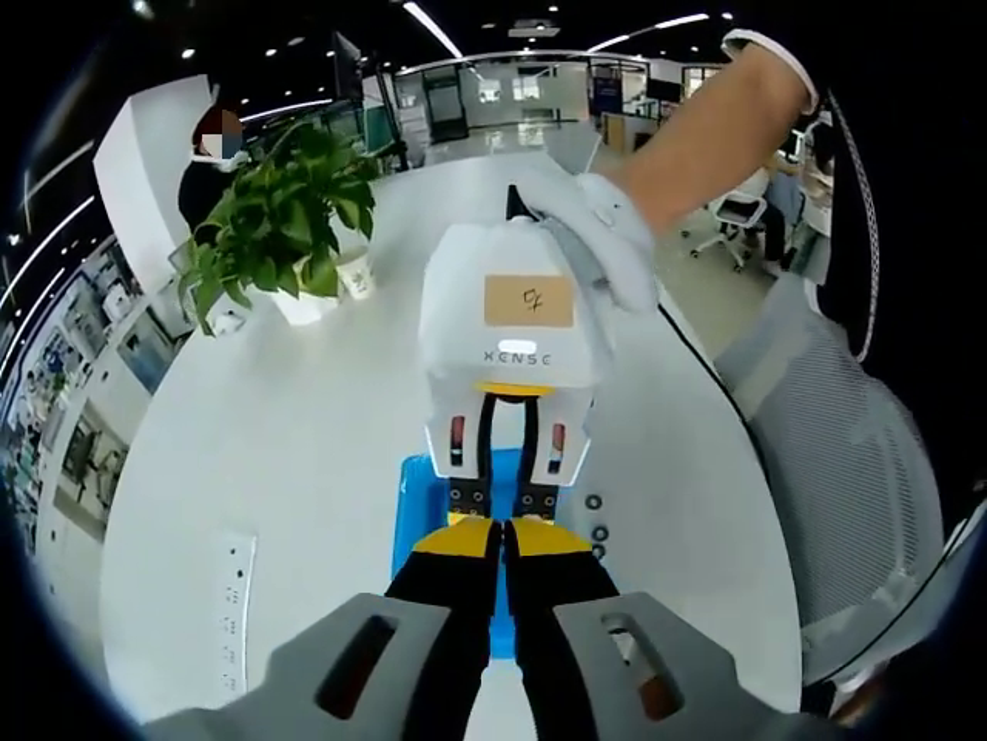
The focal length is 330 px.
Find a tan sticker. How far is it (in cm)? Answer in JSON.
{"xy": [515, 300], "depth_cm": 8.9}
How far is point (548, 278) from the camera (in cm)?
8.9
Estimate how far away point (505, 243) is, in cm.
9.4
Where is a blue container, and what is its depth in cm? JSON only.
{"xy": [423, 494], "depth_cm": 28.2}
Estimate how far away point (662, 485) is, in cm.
27.0
